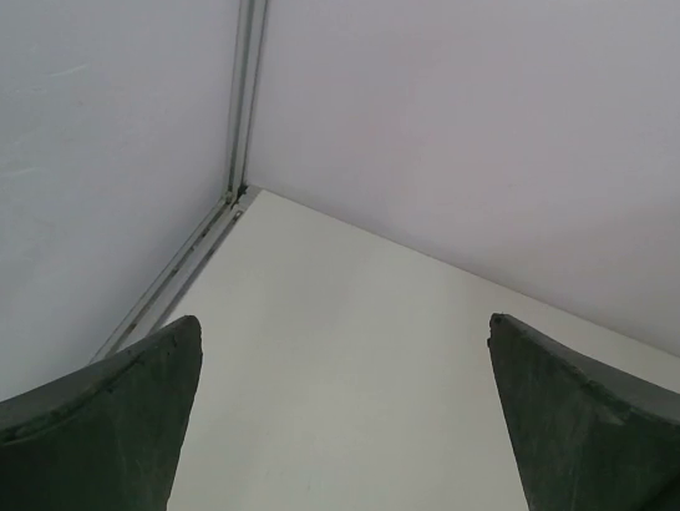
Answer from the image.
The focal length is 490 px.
Give me the depth of the point at [448, 140].
~0.696 metres.
Between the point at [207, 318] and the point at [19, 244], how far is it?
~0.283 metres.
So how far is the point at [29, 299] from the point at [346, 153]?
~0.478 metres.
How do the point at [19, 244] and the point at [207, 318] compare, which is closer to the camera?
The point at [19, 244].
In this picture, how far from the camera is the point at [364, 50]?
~0.647 metres.
I need the actual distance from the point at [448, 140] to the point at [172, 294], not the on-screen one.
~0.449 metres.
What's the depth to the point at [346, 153]?
~0.764 metres.
